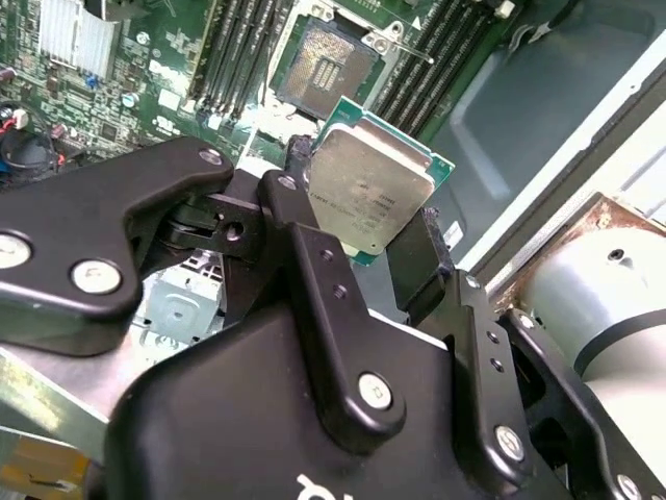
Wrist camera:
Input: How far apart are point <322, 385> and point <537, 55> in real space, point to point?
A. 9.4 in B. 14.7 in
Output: A.
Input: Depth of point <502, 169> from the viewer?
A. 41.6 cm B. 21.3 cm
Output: B.
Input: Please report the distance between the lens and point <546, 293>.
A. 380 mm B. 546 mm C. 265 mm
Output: A.
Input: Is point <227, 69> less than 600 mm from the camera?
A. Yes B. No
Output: A.
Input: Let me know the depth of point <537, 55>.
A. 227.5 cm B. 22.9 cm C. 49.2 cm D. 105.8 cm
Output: B.
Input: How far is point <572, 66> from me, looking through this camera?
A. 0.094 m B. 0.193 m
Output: B.
